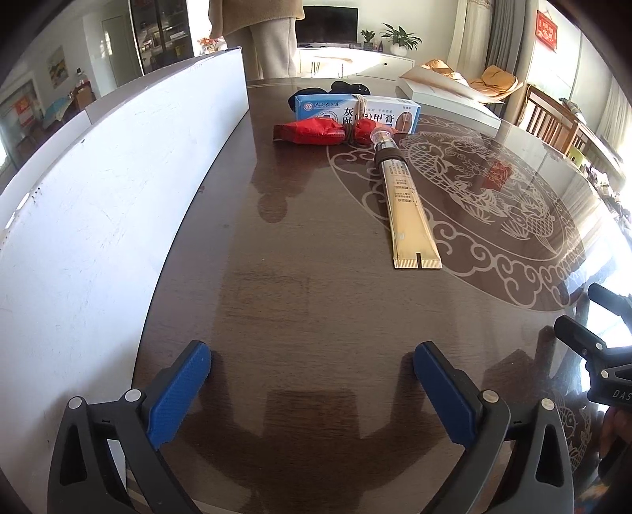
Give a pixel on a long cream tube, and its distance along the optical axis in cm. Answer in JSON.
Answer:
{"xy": [409, 206], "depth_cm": 14.6}

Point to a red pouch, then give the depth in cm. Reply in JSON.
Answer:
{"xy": [312, 133], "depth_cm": 19.0}

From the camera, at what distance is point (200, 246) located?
14.9 centimetres

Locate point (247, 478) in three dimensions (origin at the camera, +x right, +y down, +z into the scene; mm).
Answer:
(-28, 93, 79)

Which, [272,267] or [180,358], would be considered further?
[272,267]

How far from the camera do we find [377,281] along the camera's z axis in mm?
132

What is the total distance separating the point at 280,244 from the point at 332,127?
0.431 ft

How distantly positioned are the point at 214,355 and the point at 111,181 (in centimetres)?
10.6

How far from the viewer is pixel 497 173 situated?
0.205m

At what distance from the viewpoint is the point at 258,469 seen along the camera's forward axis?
8.2cm

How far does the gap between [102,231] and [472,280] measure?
0.212 meters

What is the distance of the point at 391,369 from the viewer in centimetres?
10.6

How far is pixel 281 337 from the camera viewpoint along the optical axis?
117mm

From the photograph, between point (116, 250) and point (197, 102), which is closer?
point (116, 250)

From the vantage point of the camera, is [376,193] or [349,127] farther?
[349,127]

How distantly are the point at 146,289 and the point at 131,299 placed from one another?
0.015 m

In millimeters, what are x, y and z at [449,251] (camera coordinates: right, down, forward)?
(95, -15, 143)

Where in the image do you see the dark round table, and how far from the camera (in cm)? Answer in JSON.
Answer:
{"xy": [296, 257], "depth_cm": 14.2}

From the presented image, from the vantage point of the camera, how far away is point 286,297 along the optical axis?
12.8cm

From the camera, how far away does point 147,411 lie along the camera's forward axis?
0.057m

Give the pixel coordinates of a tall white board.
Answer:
(99, 206)

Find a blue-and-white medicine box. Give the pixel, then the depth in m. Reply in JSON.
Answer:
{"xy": [352, 111], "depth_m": 0.197}
